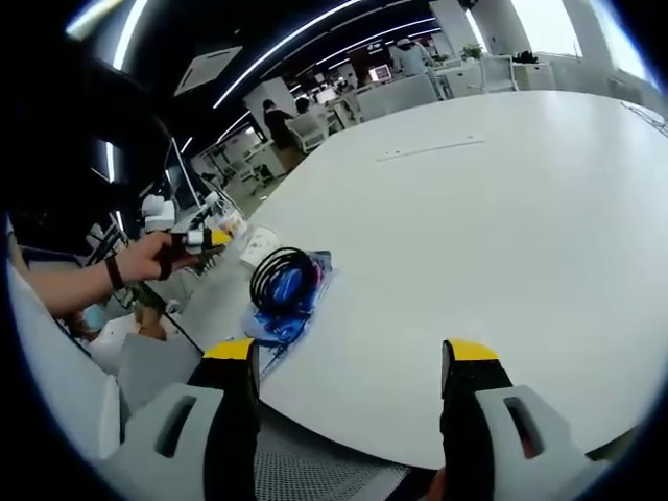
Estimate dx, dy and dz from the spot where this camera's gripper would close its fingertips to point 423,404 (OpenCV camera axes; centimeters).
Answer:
(5.6, 8.1, 1.4)

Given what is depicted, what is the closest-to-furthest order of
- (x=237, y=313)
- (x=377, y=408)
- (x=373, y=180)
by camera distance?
(x=377, y=408)
(x=237, y=313)
(x=373, y=180)

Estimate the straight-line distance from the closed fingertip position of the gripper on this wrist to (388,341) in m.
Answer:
0.095

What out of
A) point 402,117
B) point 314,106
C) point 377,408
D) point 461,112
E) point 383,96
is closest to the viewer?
point 377,408

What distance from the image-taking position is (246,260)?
38.3 centimetres

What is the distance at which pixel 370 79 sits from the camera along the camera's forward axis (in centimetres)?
231.2

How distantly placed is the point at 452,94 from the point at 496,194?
3.004 metres

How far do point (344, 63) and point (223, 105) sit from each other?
2925 mm

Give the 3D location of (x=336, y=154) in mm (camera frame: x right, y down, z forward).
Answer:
(-28, -338, 790)

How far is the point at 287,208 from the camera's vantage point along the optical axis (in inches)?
24.04

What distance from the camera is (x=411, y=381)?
16.3 centimetres

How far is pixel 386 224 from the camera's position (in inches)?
13.55

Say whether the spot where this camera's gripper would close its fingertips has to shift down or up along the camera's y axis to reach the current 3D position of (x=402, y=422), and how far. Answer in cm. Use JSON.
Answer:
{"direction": "down", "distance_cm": 9.6}

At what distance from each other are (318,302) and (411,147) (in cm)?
46.3

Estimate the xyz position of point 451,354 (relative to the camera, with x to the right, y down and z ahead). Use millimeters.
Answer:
(51, 52, 86)

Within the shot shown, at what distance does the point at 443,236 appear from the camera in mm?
270

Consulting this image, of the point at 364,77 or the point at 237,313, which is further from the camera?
the point at 364,77

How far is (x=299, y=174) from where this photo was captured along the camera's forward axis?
2.715 feet

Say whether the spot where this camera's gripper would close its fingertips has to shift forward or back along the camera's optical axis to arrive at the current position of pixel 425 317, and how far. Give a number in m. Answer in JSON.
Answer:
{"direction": "forward", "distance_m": 0.076}

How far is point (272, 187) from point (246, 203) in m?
0.676

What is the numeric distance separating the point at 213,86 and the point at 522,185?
202.07 inches

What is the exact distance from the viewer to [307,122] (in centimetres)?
281.0

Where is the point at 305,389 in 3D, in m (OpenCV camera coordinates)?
(-0.042, 0.159, 0.199)

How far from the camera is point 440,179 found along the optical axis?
0.365 m

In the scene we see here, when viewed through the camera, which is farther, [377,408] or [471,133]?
[471,133]

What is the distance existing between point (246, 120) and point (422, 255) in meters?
5.402

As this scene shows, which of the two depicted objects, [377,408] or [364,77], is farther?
[364,77]
